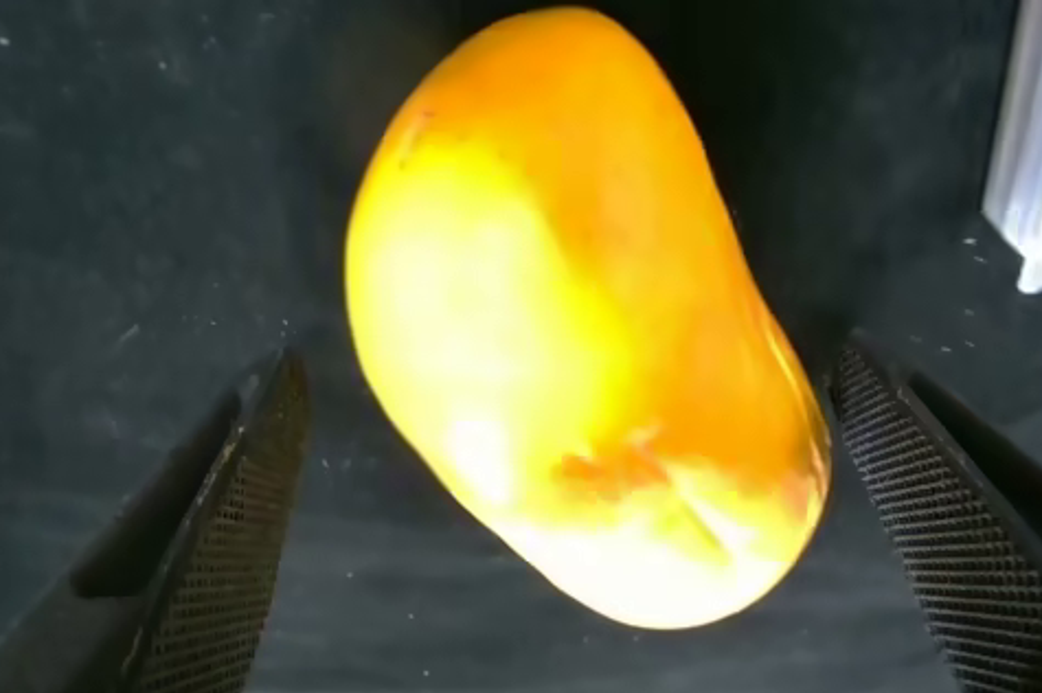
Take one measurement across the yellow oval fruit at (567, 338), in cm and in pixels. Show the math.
True span ≈ 4.9 cm
Opposite edges: (390, 418), (742, 260)
Span in pixels = √((742 − 390)² + (418 − 260)²) = 386 px
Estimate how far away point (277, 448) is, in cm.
10.9
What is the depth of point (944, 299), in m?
0.139
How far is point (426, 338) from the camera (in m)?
0.082
